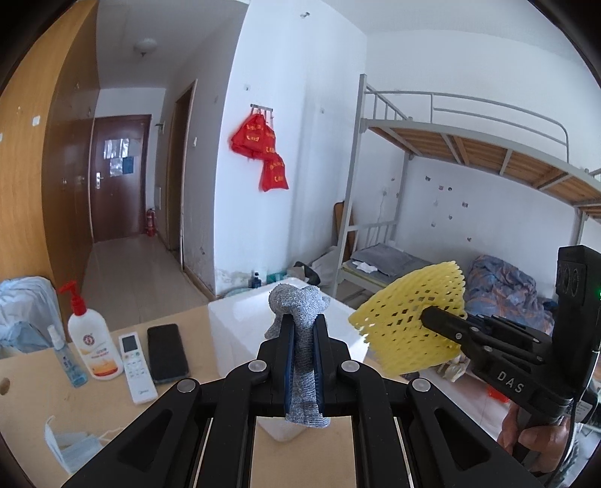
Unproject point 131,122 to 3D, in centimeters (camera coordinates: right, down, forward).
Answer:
(-270.7, -221.1, 240.2)

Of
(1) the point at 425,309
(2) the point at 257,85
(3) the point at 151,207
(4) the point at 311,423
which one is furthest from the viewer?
(3) the point at 151,207

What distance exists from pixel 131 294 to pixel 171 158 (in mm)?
1653

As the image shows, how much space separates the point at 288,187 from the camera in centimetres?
182.1

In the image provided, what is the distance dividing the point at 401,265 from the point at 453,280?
169.3cm

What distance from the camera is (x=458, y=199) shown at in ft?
5.693

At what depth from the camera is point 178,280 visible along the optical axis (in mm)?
2114

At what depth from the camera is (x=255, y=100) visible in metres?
1.372

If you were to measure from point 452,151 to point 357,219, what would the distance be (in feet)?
4.513

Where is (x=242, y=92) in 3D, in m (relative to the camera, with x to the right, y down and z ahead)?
(-0.424, -1.199, 1.275)

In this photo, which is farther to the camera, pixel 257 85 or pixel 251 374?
pixel 257 85

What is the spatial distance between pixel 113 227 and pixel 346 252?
3.602 meters

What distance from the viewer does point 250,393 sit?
0.205 feet

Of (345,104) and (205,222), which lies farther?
(345,104)

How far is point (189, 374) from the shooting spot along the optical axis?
34.8 cm

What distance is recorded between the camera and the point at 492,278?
128.6cm

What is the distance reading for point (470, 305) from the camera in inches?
39.13

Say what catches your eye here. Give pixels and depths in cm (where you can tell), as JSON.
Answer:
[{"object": "metal bunk bed", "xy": [469, 149], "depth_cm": 114.0}, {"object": "pale wooden tabletop", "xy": [45, 398]}, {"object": "pump bottle", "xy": [92, 342]}, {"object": "grey knitted cloth", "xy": [300, 304], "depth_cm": 11.6}, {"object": "white foam box", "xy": [240, 319]}, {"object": "brown door", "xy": [116, 176], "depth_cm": 259.0}]
